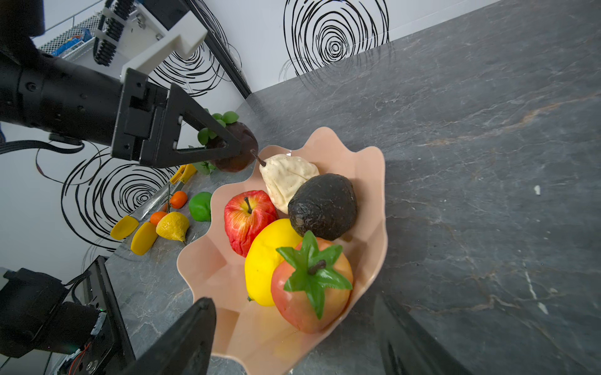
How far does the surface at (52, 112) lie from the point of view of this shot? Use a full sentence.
From the viewpoint of this photo, the surface at (52, 112) is 15.5 cm away.
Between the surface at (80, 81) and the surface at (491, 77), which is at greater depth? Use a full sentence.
Between the surface at (491, 77) and the surface at (80, 81), the one that lies farther from the camera is the surface at (491, 77).
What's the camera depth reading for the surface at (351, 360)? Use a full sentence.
Along the camera's viewing axis, the surface at (351, 360) is 16.7 cm out.
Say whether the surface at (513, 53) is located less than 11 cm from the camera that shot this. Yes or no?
No
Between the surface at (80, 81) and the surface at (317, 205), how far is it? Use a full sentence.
The distance separating the surface at (317, 205) and the surface at (80, 81) is roughly 20.2 cm.
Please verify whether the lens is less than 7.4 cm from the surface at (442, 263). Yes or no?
No
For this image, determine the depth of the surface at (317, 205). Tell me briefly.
The depth of the surface at (317, 205) is 16.8 cm.
